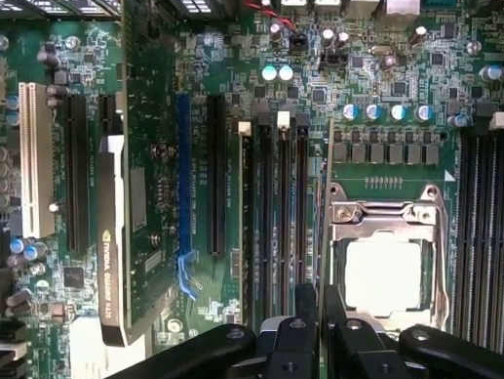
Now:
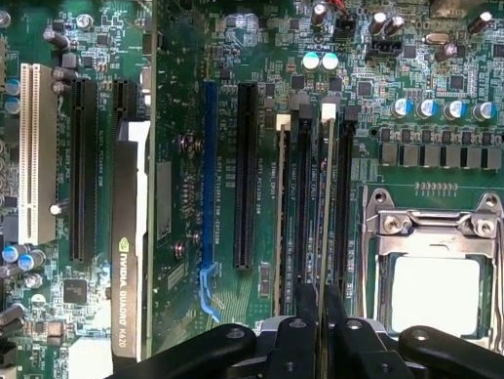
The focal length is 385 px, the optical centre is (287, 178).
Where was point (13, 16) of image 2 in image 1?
[10, 39]
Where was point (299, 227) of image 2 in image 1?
[264, 217]
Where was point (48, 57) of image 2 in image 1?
[42, 75]
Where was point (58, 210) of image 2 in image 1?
[56, 208]
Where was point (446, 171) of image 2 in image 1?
[392, 166]
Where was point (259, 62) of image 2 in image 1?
[226, 74]
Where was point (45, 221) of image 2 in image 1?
[45, 217]
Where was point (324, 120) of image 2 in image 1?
[280, 126]
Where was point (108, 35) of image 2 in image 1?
[93, 54]
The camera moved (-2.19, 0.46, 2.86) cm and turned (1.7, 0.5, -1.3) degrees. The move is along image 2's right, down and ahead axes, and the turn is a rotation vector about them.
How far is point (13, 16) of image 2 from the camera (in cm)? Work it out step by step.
In image 1: (10, 39)
Lens distortion: small
Corrected for the turn = (10, 39) rotated by (-1.7, -0.5, 1.3) degrees = (11, 45)
Parallax in y = 45 − 16 = 29 px
Pixels from centre = 45 − 178 = -133 px
Depth = (focal length × move down − pixels from centre × move ahead) ÷ parallax = (385 × 0.46 − (-133) × 2.86) ÷ 29 = (177.1 − (-380.38)) ÷ 29 = 557.48 ÷ 29 = 19.2 cm
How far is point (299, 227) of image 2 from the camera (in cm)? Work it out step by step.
In image 1: (264, 217)
Lens distortion: small
Corrected for the turn = (264, 217) rotated by (-1.7, -0.5, 1.3) degrees = (260, 228)
Parallax in x = 260 − 299 = -39 px
Pixels from centre = 260 − 287 = -27 px
Depth = (focal length × move right − pixels from centre × move ahead) ÷ parallax = (385 × (-2.19) − (-27) × 2.86) ÷ (-39) = (-843.15 − (-77.22)) ÷ (-39) = -765.93 ÷ (-39) = 19.6 cm
